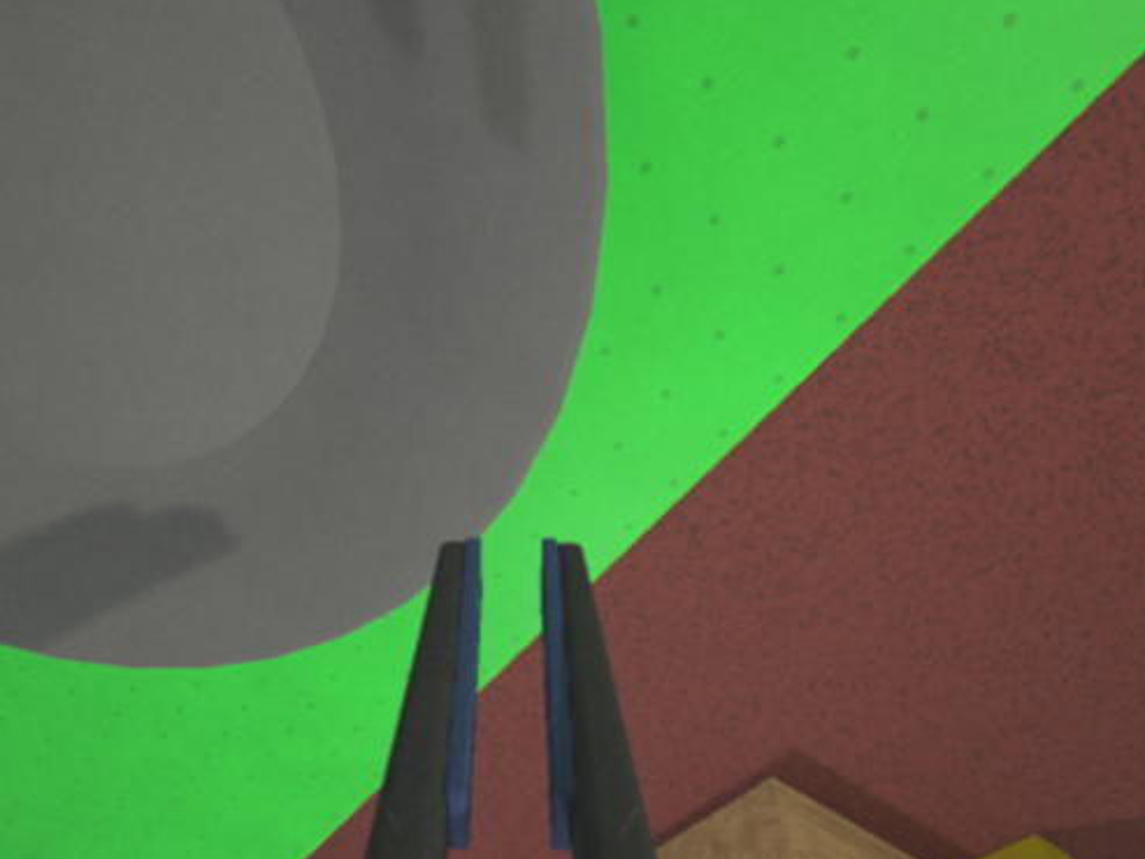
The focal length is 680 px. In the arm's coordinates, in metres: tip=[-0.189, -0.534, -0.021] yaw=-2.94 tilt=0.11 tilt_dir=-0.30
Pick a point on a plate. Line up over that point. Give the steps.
Plate: pixel (166, 247)
Where the gripper would land: (527, 454)
Gap right in the image ≈ -0.082 m
Gap up in the image ≈ 0.035 m
Image right, in the arm's axes = (cos(yaw), sin(yaw)) = (cos(-2.94), sin(-2.94)) = (-0.980, -0.200)
Image up, in the arm's axes = (-sin(yaw), cos(yaw)) = (0.200, -0.980)
Move = gap right * image right + gap up * image up = -0.082 * (-0.980, -0.200) + 0.035 * (0.200, -0.980) = (0.087, -0.018) m
Goal = tip + move = (-0.189, -0.534) + (0.087, -0.018) = (-0.102, -0.552) m
Distance to move = sqrt(0.087^2 + (-0.018)^2) = 0.089 m
Already lined up (within 0.02 m)? 0.089 >= 0.02, so no
